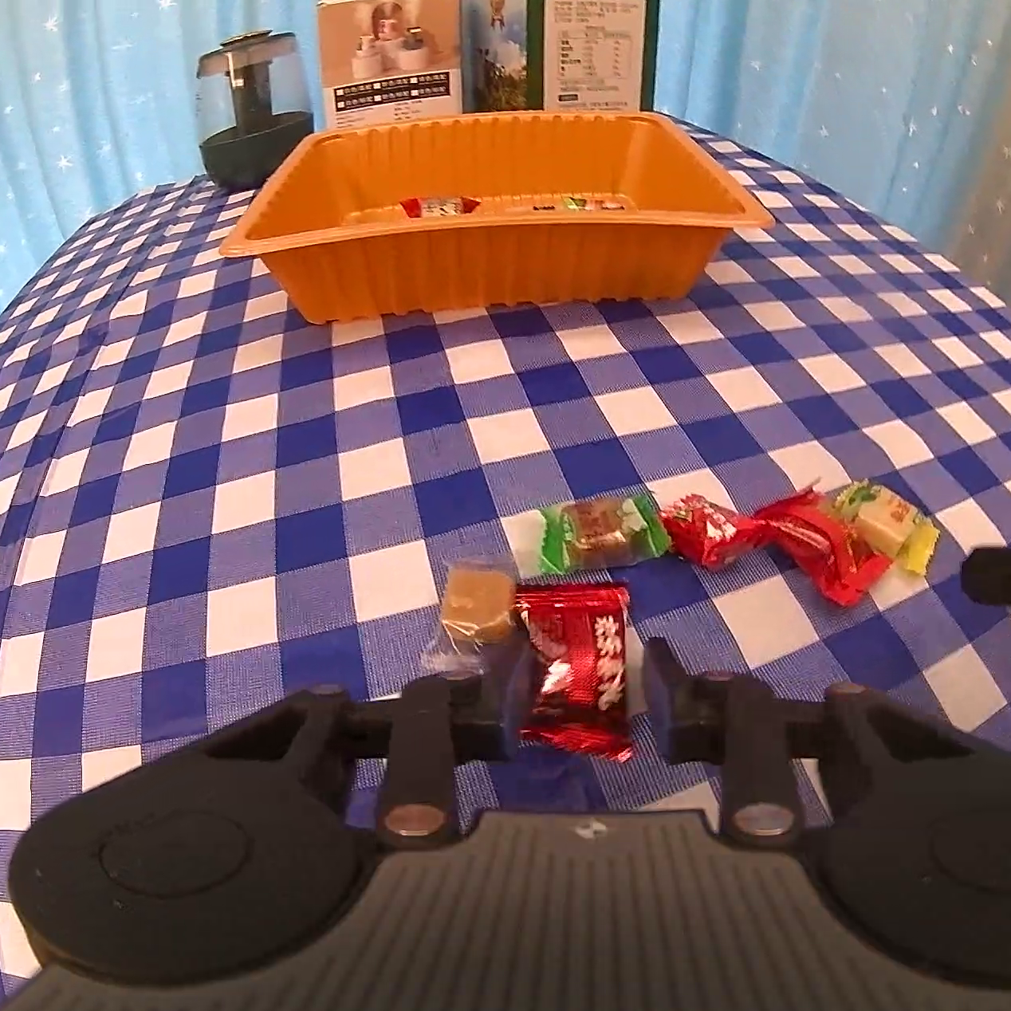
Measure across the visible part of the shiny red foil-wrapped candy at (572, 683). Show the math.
Actual span ≈ 4.4 cm
Edges: (571, 584), (574, 752)
Span in pixels = √((574 - 571)² + (752 - 584)²) = 168 px
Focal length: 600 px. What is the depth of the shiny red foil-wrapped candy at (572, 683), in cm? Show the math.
Depth = focal length · actual span / span in pixels = 600 · 4.4 / 168 = 15.7 cm
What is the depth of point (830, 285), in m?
0.348
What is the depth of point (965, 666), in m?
0.173
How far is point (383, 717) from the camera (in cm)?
8.7
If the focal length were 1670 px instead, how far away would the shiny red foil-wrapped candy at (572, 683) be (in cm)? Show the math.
Depth = focal length · actual span / span in pixels = 1670 · 4.4 / 168 = 43.7 cm
